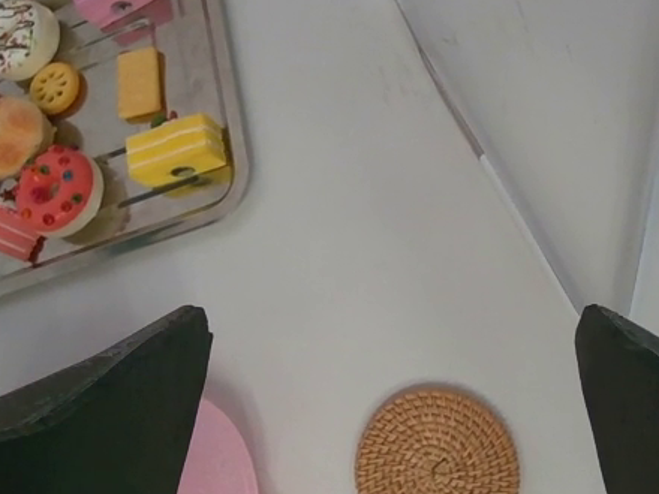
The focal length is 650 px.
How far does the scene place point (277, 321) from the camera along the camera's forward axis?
44.4 centimetres

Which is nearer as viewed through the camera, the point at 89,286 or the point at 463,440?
the point at 463,440

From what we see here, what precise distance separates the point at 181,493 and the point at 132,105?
290mm

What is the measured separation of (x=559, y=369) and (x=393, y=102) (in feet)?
0.694

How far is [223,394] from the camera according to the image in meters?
0.447

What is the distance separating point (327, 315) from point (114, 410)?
331 mm

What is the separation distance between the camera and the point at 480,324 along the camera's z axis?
0.395 meters

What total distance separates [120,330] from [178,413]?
1.233 ft

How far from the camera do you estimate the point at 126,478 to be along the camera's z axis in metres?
0.108

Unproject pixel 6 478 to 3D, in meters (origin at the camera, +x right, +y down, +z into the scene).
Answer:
(-0.036, 0.026, 0.076)

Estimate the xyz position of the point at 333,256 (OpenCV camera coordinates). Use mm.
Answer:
(4, 7, 440)

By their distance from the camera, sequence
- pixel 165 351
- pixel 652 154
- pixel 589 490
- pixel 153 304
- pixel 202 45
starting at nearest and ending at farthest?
pixel 165 351
pixel 589 490
pixel 652 154
pixel 153 304
pixel 202 45

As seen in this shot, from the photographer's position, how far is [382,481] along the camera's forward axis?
1.286 feet

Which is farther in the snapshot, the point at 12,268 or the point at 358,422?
the point at 12,268

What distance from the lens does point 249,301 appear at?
0.455 m

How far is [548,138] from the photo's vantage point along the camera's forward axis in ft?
1.327

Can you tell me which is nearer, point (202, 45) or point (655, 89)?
point (655, 89)

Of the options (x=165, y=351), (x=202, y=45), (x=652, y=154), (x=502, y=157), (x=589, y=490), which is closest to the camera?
(x=165, y=351)

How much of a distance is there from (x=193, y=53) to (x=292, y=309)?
0.741ft

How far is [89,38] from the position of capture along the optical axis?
1.845 ft

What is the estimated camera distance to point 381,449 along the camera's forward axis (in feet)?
1.299

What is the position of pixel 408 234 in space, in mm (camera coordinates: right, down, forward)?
(53, -8, 425)

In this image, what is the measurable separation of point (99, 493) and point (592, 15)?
1.385 ft
